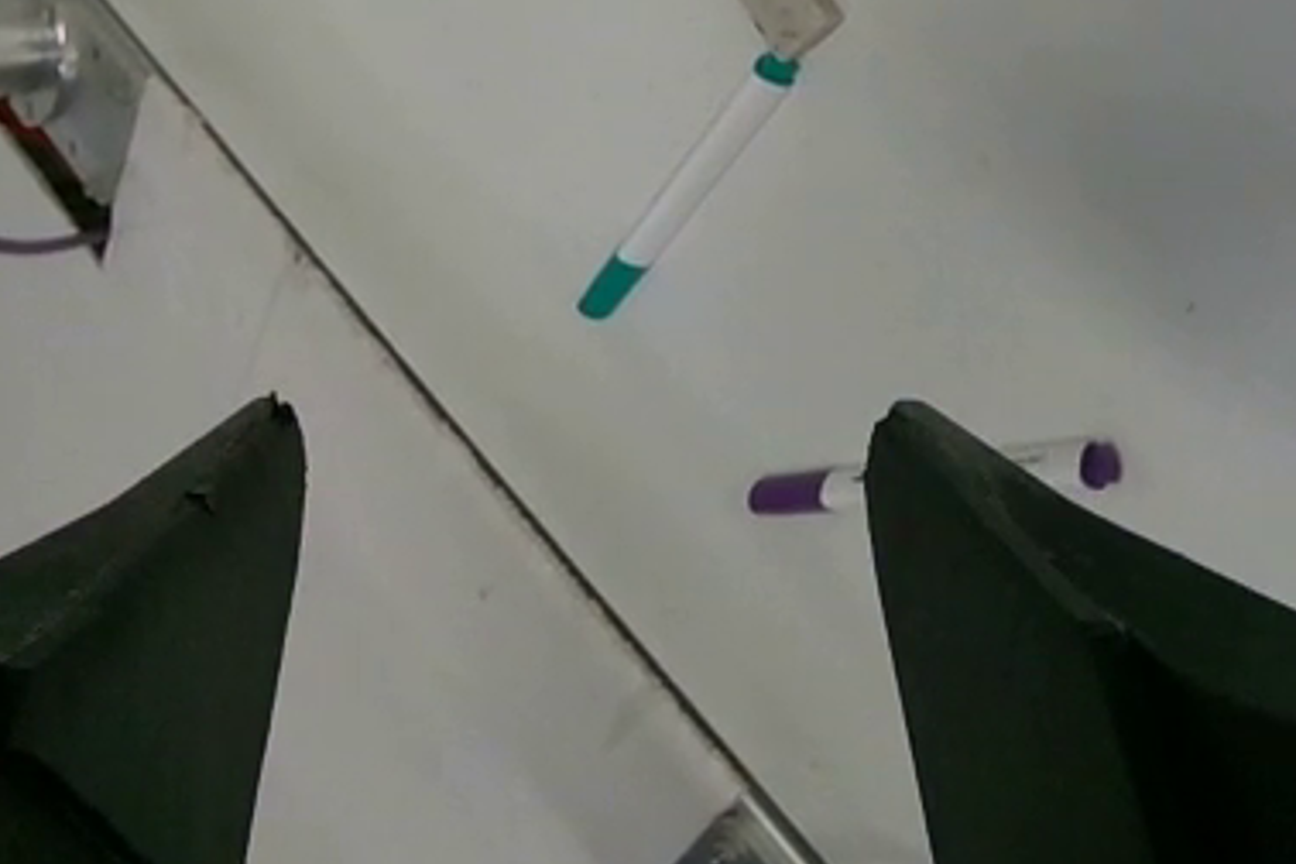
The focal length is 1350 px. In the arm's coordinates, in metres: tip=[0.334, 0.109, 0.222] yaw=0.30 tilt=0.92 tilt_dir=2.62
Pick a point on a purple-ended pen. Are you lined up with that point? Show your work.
Purple-ended pen: at (1102, 471)
Where the gripper would land if lowered vertically: (1252, 143)
Gap right in the image ≈ -0.027 m
Gap up in the image ≈ -0.091 m
Image right, in the arm's axes = (cos(yaw), sin(yaw)) = (cos(0.30), sin(0.30)) = (0.955, 0.296)
Image up, in the arm's axes = (-sin(yaw), cos(yaw)) = (-0.296, 0.955)
Move = gap right × image right + gap up × image up = -0.027 × (0.955, 0.296) + (-0.091) × (-0.296, 0.955) = (0.001, -0.095) m
Goal = tip + move = (0.334, 0.109) + (0.001, -0.095) = (0.335, 0.014) m
Distance to move = √(0.001² + (-0.095)²) = 0.095 m
Lined up (within 0.02 m)? 0.095 ≥ 0.02, so no
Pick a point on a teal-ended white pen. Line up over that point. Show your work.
Teal-ended white pen: at (759, 97)
Where the gripper would land if lowered vertically: (1252, 143)
Gap right in the image ≈ -0.139 m
Gap up in the image ≈ -0.001 m
Image right, in the arm's axes = (cos(yaw), sin(yaw)) = (cos(0.30), sin(0.30)) = (0.955, 0.296)
Image up, in the arm's axes = (-sin(yaw), cos(yaw)) = (-0.296, 0.955)
Move = gap right × image right + gap up × image up = -0.139 × (0.955, 0.296) + (-0.001) × (-0.296, 0.955) = (-0.132, -0.042) m
Goal = tip + move = (0.334, 0.109) + (-0.132, -0.042) = (0.202, 0.067) m
Distance to move = √((-0.132)² + (-0.042)²) = 0.139 m
Lined up already (within 0.02 m)? 0.139 ≥ 0.02, so no
